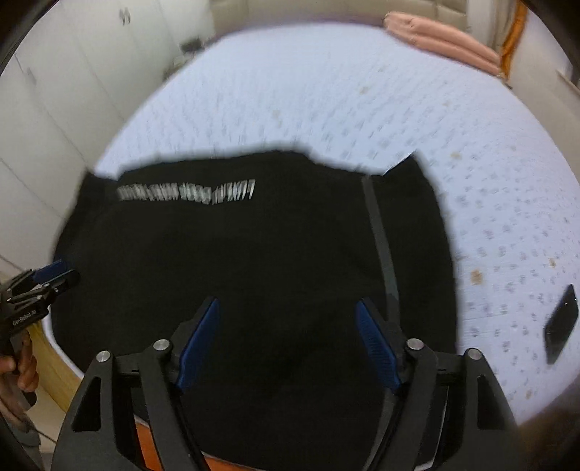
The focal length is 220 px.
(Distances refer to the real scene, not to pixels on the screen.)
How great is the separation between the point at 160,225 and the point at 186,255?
2.13 inches

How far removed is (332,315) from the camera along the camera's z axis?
0.567 ft

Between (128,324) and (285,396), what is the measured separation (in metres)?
0.160

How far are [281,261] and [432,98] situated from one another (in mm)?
418

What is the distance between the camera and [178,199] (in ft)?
0.774

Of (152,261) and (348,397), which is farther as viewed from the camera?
(152,261)

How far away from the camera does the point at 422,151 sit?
0.251 metres

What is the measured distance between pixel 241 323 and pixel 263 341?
23 mm

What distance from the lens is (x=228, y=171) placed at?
25.6 centimetres

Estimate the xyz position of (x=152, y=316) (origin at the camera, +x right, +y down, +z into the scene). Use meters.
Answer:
(-0.126, 0.071, 0.170)

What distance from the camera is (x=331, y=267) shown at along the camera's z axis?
0.196 meters

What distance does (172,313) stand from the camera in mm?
173

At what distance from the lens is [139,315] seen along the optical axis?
170 mm

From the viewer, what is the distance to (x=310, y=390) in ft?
0.475

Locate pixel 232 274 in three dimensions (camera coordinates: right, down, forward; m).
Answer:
(-0.050, 0.031, 0.193)

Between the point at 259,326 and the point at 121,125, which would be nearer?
the point at 259,326

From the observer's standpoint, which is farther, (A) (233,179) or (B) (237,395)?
(A) (233,179)

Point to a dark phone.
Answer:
(562, 333)
